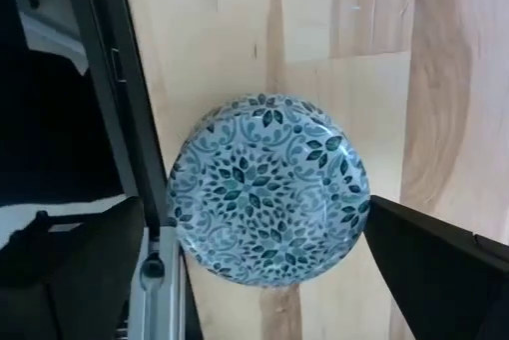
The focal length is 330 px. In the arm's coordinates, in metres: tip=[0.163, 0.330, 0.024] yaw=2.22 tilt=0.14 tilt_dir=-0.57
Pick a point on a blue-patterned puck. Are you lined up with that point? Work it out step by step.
Blue-patterned puck: pixel (268, 188)
Where the gripper would land: (262, 215)
Gap right in the picture ≈ 0.001 m
Gap up in the picture ≈ 0.012 m
Picture right, in the arm's axes = (cos(yaw), sin(yaw)) = (cos(2.22), sin(2.22)) = (-0.605, 0.797)
Picture up, in the arm's axes = (-sin(yaw), cos(yaw)) = (-0.797, -0.605)
Move = gap right × picture right + gap up × picture up = 0.001 × (-0.605, 0.797) + 0.012 × (-0.797, -0.605) = (-0.010, -0.006) m
Target = tip + move = (0.163, 0.330) + (-0.010, -0.006) = (0.153, 0.324) m
Distance to move = √((-0.010)² + (-0.006)²) = 0.012 m
Lined up (within 0.02 m)? 0.012 < 0.02, so yes
